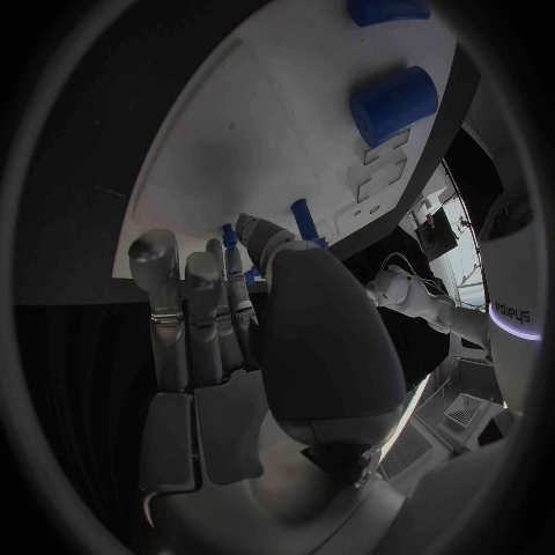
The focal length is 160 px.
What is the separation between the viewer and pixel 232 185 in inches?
3.84

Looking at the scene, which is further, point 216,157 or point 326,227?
point 326,227

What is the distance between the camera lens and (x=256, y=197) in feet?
0.389

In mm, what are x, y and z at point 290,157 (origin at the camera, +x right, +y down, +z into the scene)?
(12, -65, 95)

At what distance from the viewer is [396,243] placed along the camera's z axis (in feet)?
3.879

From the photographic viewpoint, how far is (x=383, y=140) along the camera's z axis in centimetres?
7.2

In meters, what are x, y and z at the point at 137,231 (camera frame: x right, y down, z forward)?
(-0.115, -0.030, 0.099)

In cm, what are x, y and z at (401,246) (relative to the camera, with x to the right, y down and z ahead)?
(122.2, -23.0, 117.8)

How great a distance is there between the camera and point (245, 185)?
0.102m

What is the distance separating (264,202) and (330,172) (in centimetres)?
7.3

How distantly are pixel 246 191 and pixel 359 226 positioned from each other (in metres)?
0.309

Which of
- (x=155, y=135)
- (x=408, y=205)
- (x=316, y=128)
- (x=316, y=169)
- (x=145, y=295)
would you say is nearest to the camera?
(x=155, y=135)

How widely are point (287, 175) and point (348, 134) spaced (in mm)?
62

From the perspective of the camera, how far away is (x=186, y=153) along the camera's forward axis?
2.45 inches

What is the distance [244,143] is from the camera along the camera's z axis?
2.90 inches

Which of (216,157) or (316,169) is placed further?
(316,169)

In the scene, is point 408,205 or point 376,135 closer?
point 376,135

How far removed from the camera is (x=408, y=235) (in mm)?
1192

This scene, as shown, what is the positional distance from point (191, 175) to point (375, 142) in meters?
0.115

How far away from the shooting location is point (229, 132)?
0.064m

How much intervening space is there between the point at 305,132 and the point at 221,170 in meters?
0.063

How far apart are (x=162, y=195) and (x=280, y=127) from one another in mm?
76

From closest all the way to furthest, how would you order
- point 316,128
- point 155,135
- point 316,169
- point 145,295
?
point 155,135, point 316,128, point 316,169, point 145,295
